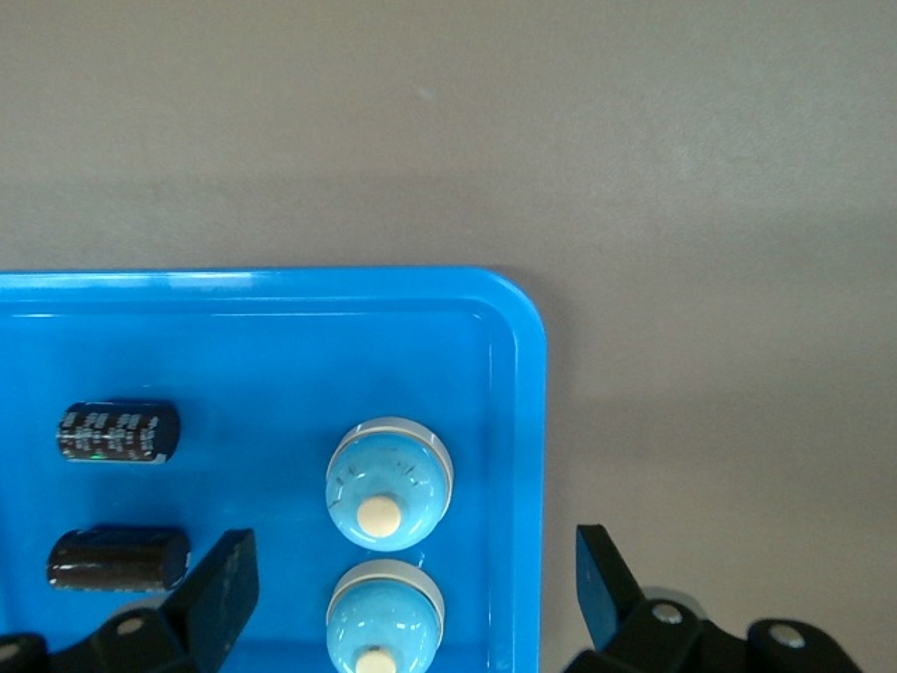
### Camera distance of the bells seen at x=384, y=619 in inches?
10.6 inches

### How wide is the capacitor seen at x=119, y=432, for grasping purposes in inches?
1.2 inches

